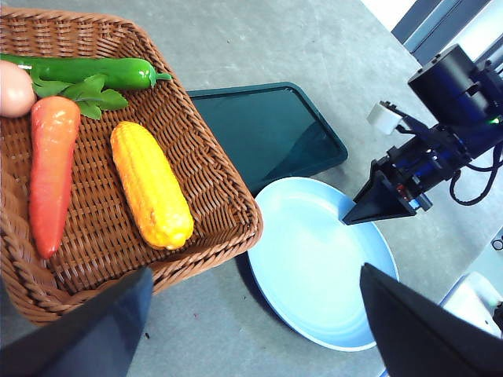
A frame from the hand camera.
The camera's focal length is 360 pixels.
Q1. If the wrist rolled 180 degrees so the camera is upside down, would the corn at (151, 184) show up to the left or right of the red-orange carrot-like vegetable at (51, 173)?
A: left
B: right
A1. A: left

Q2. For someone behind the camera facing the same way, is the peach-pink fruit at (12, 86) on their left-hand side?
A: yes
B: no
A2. A: yes

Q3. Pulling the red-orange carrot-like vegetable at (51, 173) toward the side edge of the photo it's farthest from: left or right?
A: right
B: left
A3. A: right

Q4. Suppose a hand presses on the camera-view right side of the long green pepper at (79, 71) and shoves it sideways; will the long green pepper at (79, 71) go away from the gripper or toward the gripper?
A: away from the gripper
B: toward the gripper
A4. A: away from the gripper

